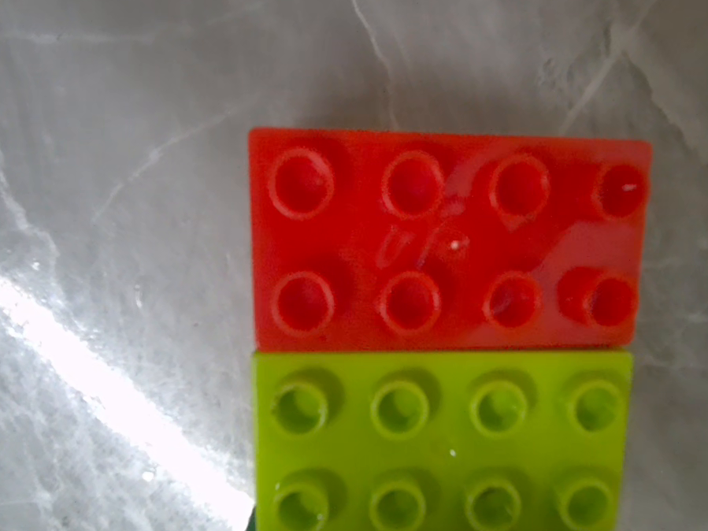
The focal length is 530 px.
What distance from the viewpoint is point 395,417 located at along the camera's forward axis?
0.084 metres

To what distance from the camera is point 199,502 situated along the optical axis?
0.126 metres

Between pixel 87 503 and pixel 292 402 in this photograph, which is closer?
pixel 292 402

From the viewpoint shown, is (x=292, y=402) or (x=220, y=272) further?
(x=220, y=272)

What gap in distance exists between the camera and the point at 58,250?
122mm

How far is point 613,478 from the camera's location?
3.36 inches

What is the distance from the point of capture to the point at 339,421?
84mm

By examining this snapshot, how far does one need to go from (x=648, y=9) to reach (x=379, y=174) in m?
0.081

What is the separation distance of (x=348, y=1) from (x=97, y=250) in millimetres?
74

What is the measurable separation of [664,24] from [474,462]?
0.099 meters

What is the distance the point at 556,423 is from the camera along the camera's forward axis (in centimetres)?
8.5

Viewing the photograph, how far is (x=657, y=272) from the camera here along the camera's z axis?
12.4cm

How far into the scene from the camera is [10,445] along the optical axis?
12.5 cm

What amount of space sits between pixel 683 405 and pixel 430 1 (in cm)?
10.8

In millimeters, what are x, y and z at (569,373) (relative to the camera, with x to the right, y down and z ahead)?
(36, 17, 84)

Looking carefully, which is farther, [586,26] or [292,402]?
[586,26]

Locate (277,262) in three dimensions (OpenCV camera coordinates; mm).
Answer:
(-11, 0, 82)

